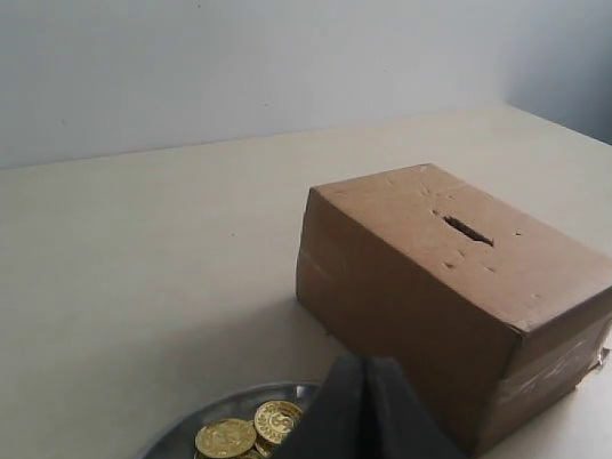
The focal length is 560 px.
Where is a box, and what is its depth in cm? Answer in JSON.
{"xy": [423, 271], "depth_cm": 33.8}
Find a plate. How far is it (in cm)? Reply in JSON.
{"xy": [171, 450], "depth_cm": 31.7}
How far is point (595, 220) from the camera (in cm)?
68.7
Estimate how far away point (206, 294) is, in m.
0.46
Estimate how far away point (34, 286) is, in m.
0.44
